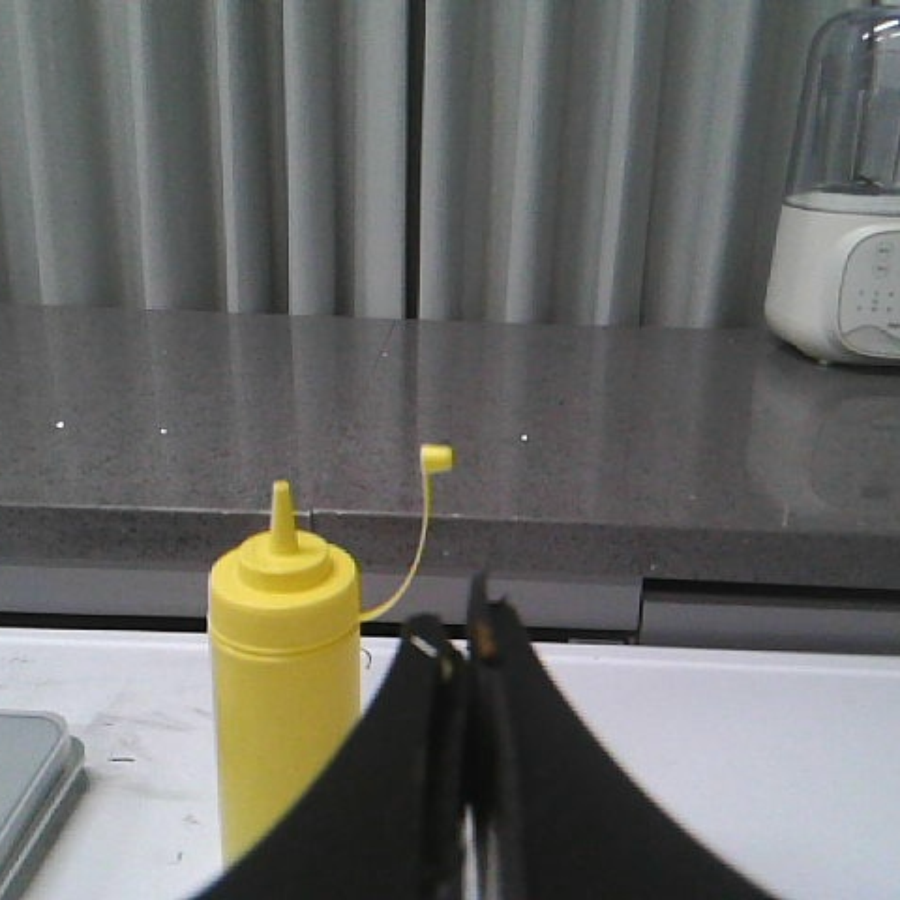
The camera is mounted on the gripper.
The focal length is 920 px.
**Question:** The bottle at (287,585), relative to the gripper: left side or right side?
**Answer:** Left

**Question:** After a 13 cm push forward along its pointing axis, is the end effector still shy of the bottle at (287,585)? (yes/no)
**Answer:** Yes

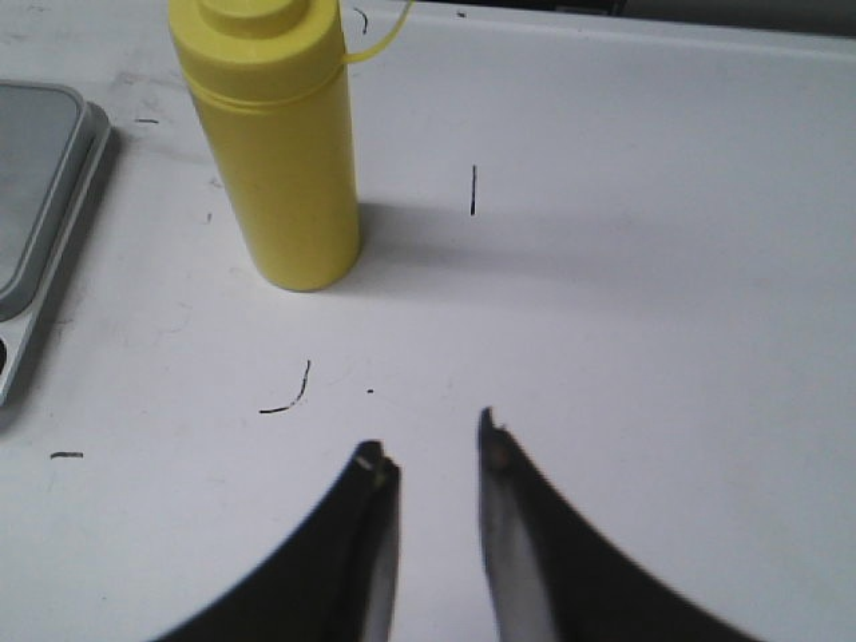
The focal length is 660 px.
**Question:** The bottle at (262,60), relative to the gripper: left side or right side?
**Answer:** Left

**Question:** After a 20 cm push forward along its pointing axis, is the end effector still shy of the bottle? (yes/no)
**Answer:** No

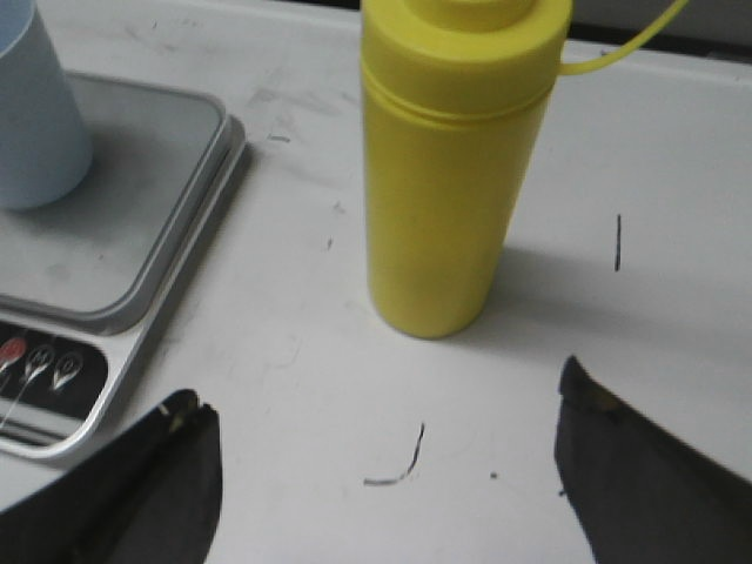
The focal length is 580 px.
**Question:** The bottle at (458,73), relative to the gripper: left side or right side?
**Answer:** Right

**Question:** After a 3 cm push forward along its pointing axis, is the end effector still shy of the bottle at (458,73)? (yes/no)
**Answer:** Yes

